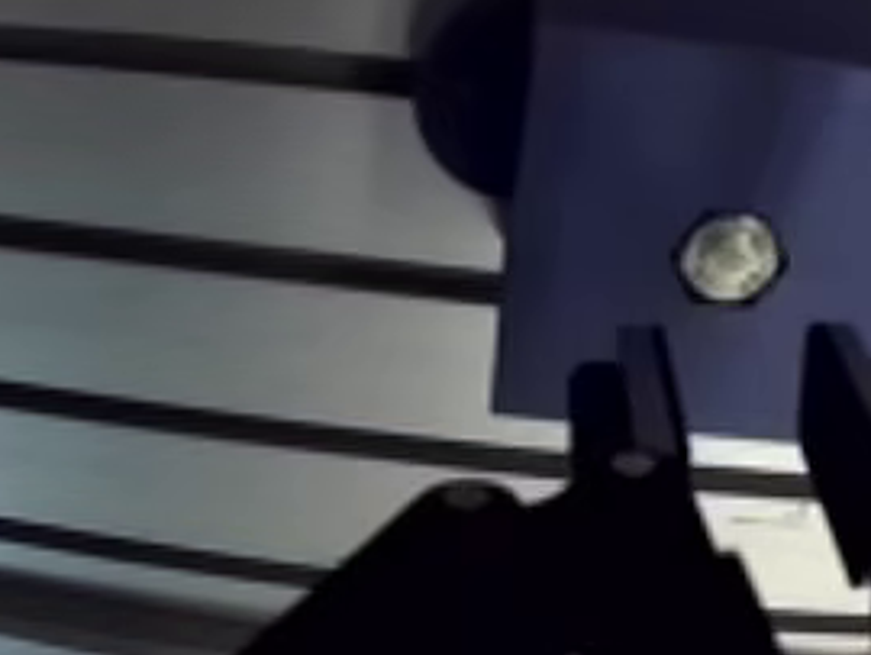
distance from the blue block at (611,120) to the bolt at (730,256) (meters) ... 0.032
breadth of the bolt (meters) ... 0.017
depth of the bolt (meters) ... 0.208
